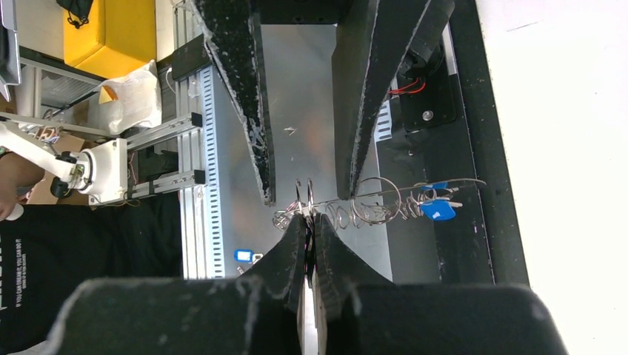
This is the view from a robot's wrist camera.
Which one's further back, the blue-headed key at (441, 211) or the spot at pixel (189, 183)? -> the spot at pixel (189, 183)
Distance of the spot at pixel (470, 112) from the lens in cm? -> approx. 42 centimetres
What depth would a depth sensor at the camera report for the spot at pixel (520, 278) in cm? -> approx. 38 centimetres
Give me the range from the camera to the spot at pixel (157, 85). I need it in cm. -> approx. 207 centimetres
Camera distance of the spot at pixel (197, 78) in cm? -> approx. 70 centimetres
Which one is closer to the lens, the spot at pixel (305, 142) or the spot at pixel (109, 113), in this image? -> the spot at pixel (305, 142)
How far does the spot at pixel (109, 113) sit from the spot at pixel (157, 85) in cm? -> approx. 55 centimetres
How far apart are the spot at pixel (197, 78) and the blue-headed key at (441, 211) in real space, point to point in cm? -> approx. 58 centimetres
